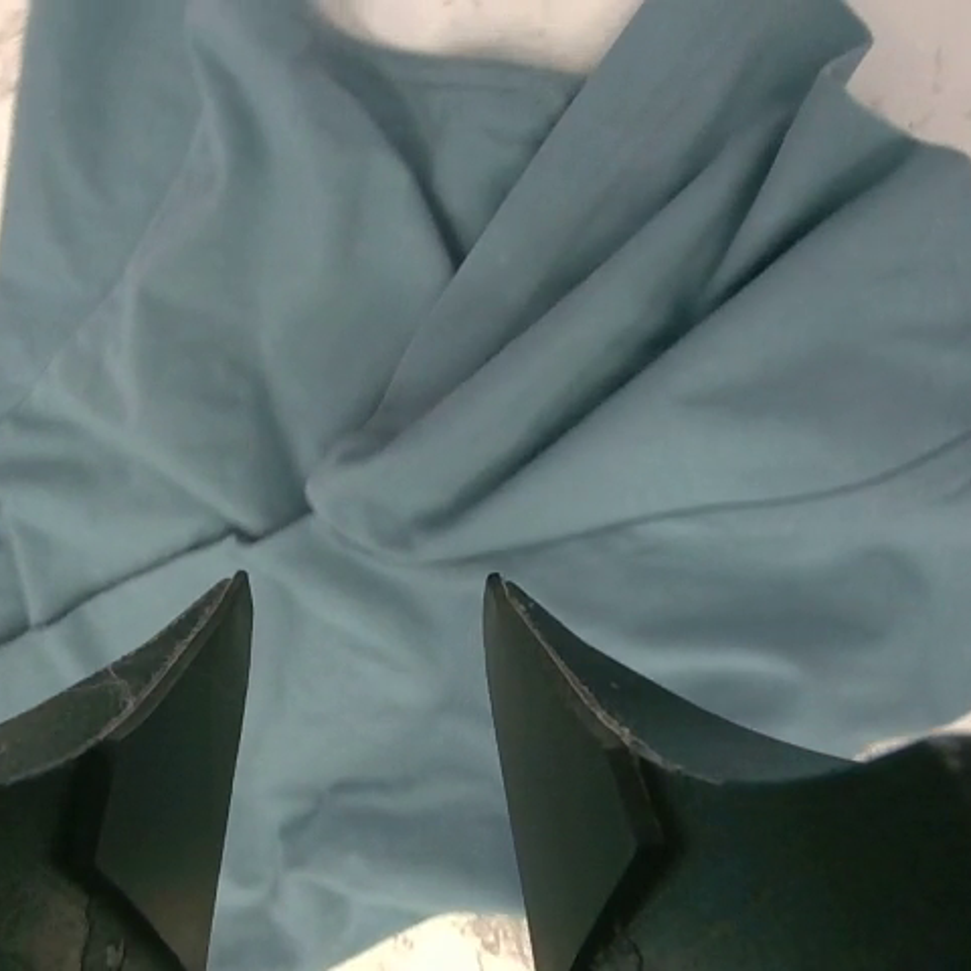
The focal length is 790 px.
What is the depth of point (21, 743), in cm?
7.6
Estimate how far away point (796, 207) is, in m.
0.226
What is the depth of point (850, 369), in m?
0.232
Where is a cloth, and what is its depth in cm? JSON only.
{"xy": [650, 338], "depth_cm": 24.9}
